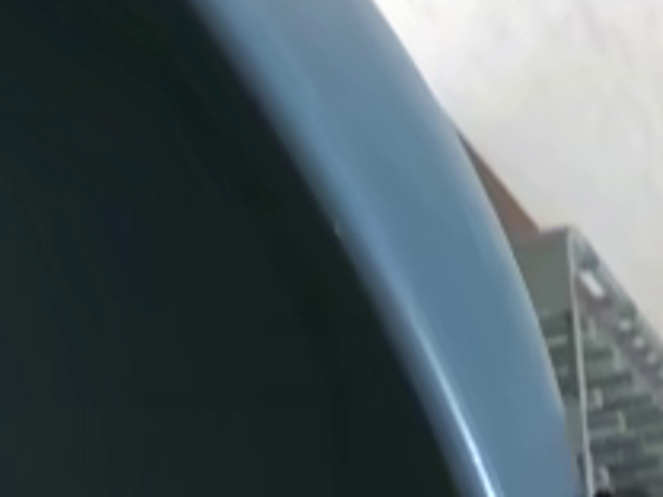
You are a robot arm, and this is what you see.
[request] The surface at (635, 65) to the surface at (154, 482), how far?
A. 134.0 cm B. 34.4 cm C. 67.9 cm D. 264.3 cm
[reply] C. 67.9 cm
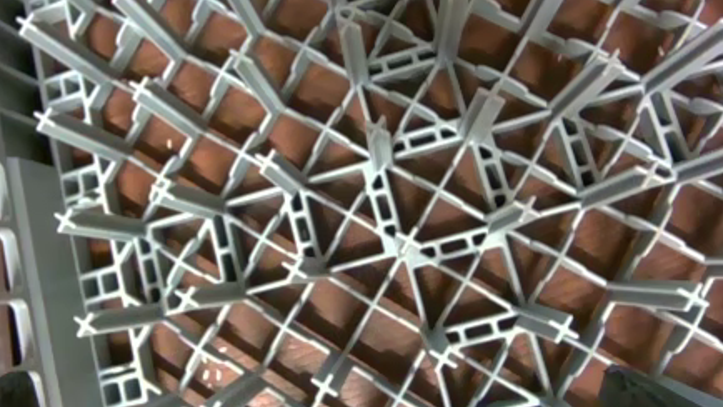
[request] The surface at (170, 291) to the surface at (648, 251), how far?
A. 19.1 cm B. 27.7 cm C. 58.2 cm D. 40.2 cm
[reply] B. 27.7 cm
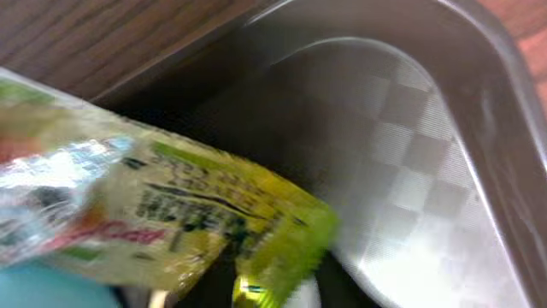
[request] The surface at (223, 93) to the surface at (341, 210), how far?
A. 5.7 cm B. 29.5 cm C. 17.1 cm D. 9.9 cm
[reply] A. 5.7 cm
